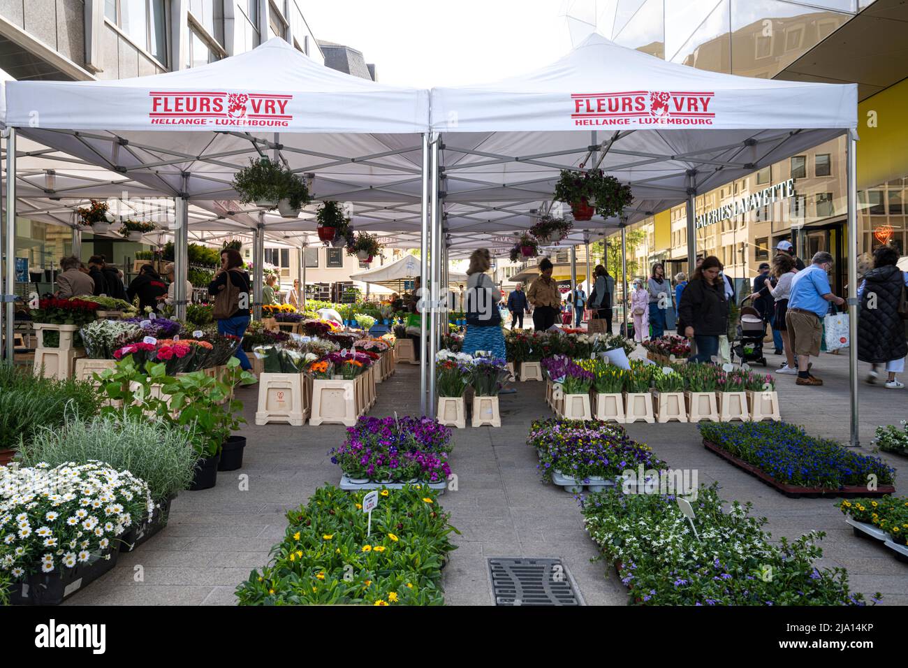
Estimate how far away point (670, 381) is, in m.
7.135
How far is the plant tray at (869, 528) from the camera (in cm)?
372.5
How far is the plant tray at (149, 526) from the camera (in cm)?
365.4
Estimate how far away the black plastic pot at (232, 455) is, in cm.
525.4
